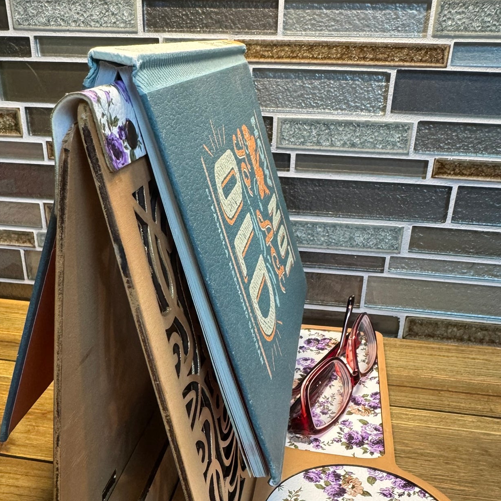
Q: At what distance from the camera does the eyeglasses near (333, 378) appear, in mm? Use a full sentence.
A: Measured from the camera, the eyeglasses near (333, 378) is 471 mm away.
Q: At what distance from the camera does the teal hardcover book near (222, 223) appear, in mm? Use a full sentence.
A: Measured from the camera, the teal hardcover book near (222, 223) is 318 mm away.
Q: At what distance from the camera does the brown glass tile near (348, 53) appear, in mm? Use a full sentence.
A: Measured from the camera, the brown glass tile near (348, 53) is 495 mm away.
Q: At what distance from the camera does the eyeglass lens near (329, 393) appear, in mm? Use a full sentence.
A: Measured from the camera, the eyeglass lens near (329, 393) is 457 mm away.
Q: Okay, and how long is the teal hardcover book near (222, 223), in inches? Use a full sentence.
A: Measured along its longest side, the teal hardcover book near (222, 223) is about 7.2 in.
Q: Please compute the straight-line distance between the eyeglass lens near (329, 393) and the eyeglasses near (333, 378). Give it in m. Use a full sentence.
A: A string stretched from the eyeglass lens near (329, 393) to the eyeglasses near (333, 378) would measure 0.017 m.
